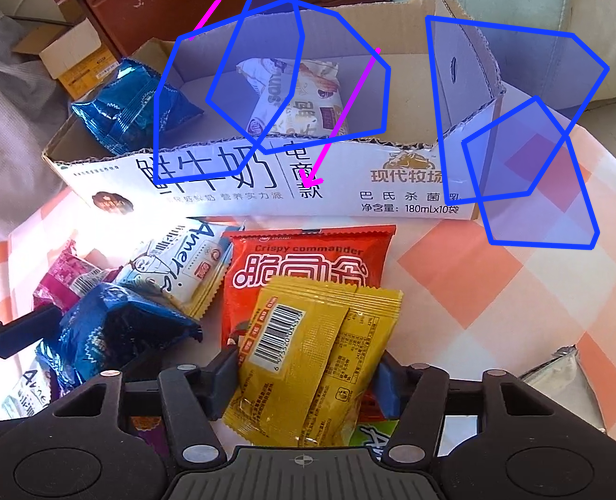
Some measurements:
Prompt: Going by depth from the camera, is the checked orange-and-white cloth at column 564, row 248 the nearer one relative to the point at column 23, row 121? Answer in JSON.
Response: {"answer": true}

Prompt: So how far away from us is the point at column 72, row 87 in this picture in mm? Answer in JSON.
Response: {"answer_mm": 514}

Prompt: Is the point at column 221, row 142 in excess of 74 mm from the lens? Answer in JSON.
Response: {"answer": true}

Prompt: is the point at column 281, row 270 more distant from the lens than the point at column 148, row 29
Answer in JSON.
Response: {"answer": false}

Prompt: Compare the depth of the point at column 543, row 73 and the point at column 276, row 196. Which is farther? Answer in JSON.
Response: {"answer": "point at column 543, row 73"}

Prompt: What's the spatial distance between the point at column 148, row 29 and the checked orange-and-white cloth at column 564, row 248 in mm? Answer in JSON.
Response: {"answer_mm": 548}

